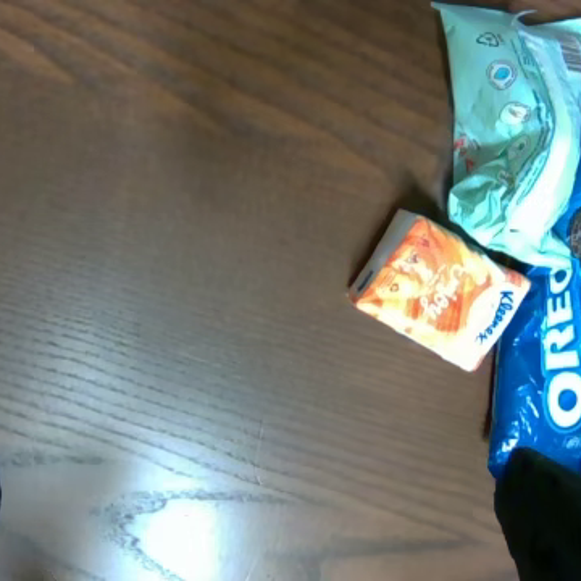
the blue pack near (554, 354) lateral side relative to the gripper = right
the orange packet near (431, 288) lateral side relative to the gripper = right
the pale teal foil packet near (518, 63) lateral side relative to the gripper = right
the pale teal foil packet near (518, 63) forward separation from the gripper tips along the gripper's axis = 17.9 centimetres
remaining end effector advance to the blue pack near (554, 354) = 15.1 centimetres
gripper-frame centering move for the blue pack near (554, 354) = right: 15.6 centimetres and down: 7.1 centimetres
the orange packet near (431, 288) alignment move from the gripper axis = right: 8.9 centimetres and down: 3.5 centimetres
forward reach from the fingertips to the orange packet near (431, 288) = 15.3 centimetres
